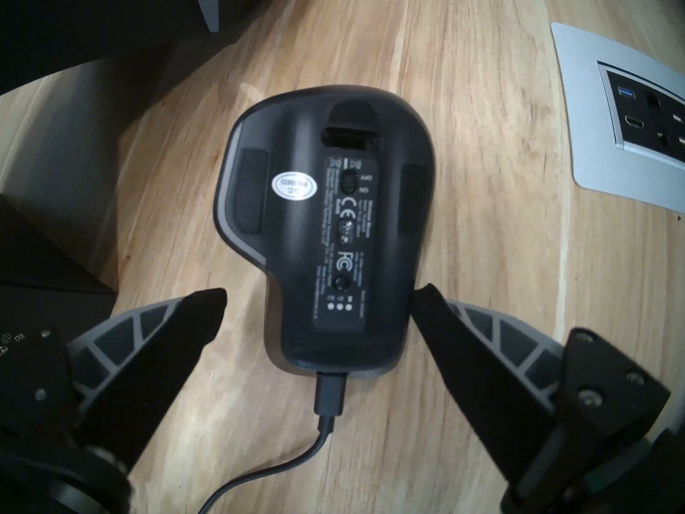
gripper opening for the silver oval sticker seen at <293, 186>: 1 centimetre
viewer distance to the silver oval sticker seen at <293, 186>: 10 centimetres
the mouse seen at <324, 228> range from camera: 10 centimetres
